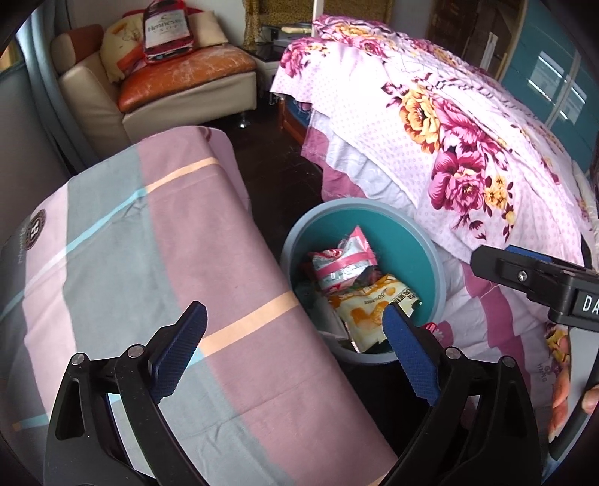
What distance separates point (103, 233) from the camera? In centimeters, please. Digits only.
21.6
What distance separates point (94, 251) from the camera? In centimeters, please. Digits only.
20.4
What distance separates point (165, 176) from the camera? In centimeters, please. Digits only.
26.2
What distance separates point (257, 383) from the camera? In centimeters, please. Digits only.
16.2
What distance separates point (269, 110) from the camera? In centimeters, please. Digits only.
123.3
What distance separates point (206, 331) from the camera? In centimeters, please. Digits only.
17.9
